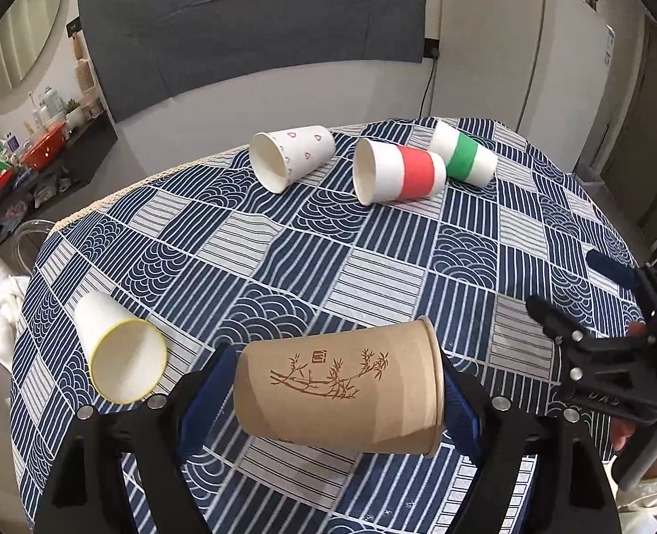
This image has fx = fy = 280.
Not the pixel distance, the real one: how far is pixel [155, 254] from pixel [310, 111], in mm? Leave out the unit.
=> 852
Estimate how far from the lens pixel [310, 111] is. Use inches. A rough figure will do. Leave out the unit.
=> 36
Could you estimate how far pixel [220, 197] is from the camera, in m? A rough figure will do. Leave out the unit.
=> 0.33
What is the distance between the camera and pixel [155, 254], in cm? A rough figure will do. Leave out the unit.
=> 27
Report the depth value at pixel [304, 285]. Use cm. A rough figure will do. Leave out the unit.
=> 25
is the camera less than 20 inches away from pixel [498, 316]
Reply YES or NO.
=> YES
